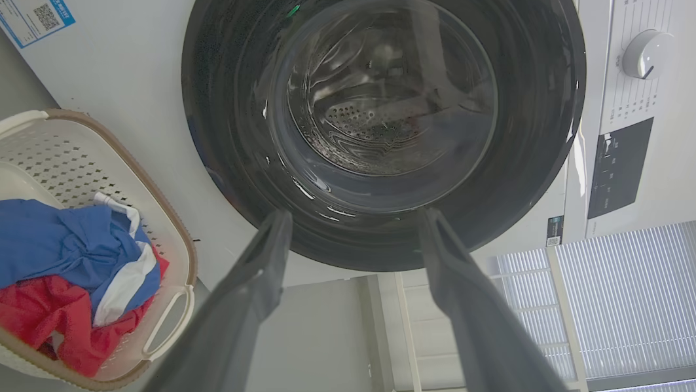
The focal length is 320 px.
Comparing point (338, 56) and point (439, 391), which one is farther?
point (439, 391)

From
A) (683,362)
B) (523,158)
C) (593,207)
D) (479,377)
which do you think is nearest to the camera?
(479,377)

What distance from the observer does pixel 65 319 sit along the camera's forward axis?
0.358 metres

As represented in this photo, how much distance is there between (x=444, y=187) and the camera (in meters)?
0.487

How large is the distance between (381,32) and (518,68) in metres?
0.173

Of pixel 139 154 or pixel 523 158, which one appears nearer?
pixel 523 158

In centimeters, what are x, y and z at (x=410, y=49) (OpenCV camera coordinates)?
(8.0, -19.0, 41.0)

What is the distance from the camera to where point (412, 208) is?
0.511 meters

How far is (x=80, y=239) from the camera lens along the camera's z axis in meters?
0.409

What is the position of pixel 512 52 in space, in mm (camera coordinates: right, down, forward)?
(187, -164, 353)

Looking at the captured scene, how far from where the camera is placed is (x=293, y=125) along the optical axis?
19.23 inches

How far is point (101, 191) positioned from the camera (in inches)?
18.48

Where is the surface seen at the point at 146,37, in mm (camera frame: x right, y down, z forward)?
(-252, -198, 409)

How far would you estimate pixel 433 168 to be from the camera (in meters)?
0.493

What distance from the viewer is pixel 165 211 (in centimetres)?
49.6

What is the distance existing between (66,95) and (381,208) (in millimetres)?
491

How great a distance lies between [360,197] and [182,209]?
310mm

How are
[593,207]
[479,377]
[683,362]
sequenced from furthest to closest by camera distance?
[683,362]
[593,207]
[479,377]

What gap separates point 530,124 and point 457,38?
0.141 metres

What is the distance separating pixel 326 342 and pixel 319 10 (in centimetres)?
123.2

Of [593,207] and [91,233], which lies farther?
[593,207]

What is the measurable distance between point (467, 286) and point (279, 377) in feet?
3.378

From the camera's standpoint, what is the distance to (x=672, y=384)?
1.568m
